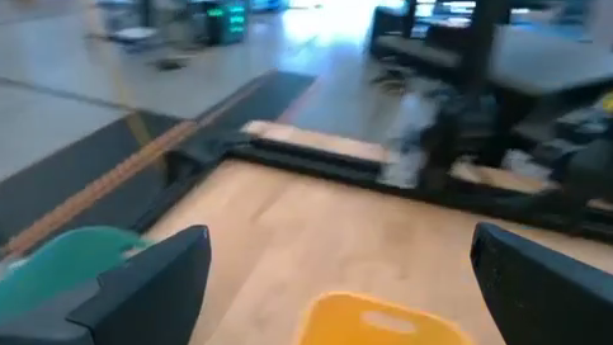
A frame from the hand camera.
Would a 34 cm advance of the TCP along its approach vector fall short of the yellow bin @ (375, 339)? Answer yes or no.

no

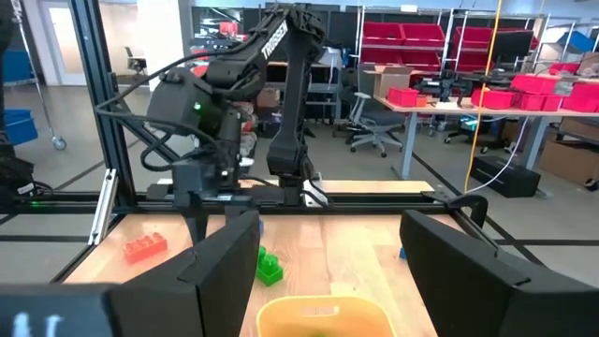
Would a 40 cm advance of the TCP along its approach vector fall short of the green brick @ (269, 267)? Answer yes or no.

no

